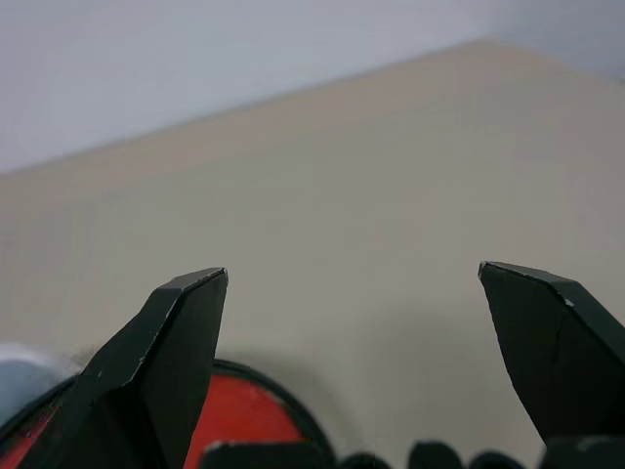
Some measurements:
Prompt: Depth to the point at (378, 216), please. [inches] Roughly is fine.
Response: 12in

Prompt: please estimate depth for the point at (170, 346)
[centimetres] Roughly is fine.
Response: 7cm

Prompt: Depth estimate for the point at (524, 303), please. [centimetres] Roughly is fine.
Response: 8cm

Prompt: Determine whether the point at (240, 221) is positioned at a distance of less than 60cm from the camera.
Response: Yep

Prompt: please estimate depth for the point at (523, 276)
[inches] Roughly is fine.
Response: 3in

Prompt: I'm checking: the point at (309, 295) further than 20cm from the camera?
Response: Yep

